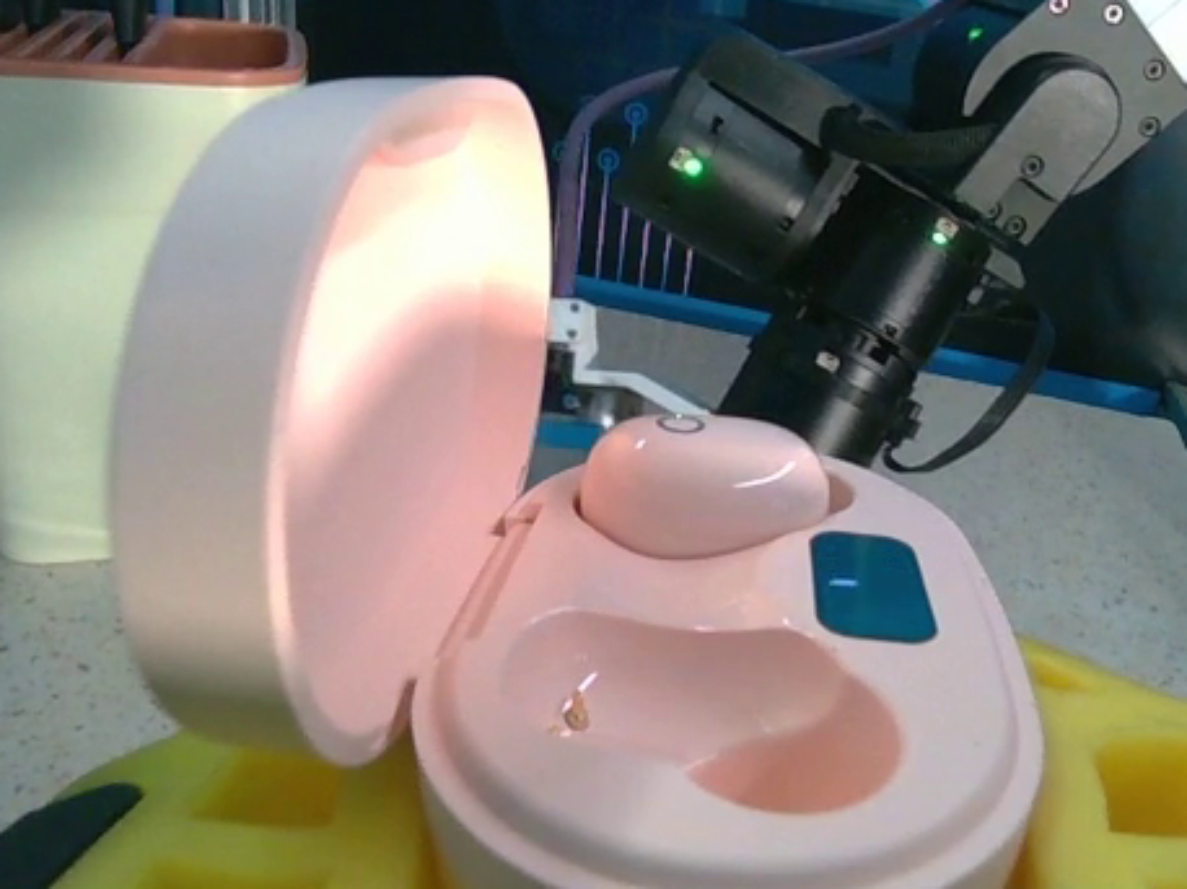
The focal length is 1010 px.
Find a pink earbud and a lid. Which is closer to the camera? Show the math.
Pink earbud: at (677, 485), depth ≈ 8.9 cm
Lid: at (244, 413), depth ≈ 5.8 cm
Depths: 5.8 < 8.9
Answer: lid
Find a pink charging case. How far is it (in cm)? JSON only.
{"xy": [742, 739], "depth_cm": 7.2}
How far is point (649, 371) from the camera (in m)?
0.645
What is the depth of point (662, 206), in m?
0.322
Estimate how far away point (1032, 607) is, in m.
0.460
